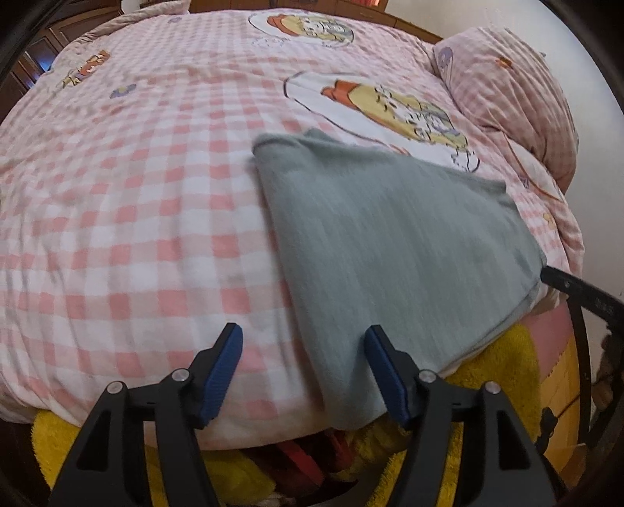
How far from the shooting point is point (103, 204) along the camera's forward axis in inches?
5.31

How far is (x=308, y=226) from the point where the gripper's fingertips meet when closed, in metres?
0.058

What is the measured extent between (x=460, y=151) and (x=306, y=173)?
30.8 cm

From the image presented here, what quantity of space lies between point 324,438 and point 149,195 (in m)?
0.325

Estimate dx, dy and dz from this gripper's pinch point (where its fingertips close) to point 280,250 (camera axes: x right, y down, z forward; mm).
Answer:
(-12, -44, 6)

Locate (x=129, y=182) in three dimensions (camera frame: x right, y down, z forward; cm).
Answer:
(-14.1, -6.9, 14.8)

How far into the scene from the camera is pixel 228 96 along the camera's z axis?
0.775 feet

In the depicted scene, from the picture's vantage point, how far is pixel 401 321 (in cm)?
13.5

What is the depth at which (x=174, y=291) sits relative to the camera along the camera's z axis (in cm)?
12.2

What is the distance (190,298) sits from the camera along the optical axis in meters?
0.122

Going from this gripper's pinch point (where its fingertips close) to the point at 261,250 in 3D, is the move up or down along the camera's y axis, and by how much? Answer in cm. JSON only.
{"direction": "up", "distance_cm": 4.4}

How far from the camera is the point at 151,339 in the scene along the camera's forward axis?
10.8 cm

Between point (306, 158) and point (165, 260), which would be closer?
point (165, 260)

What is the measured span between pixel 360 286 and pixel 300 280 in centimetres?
3.5

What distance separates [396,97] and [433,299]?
38.0 cm

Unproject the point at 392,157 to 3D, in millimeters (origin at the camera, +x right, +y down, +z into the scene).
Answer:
(76, -93, 177)

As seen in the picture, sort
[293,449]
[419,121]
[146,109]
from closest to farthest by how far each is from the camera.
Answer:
1. [146,109]
2. [293,449]
3. [419,121]

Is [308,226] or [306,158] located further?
[306,158]

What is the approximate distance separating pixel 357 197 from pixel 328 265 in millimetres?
57

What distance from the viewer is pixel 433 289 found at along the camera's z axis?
0.144 m

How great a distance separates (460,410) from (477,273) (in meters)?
0.134

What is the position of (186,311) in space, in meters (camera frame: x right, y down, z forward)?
(-0.064, 0.025, 0.119)

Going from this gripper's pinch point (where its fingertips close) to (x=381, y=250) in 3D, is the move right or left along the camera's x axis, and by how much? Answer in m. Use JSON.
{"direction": "right", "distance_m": 0.049}

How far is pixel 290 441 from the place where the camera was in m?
0.280

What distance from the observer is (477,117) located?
0.361m

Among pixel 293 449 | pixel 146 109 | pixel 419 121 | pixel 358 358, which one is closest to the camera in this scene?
pixel 358 358
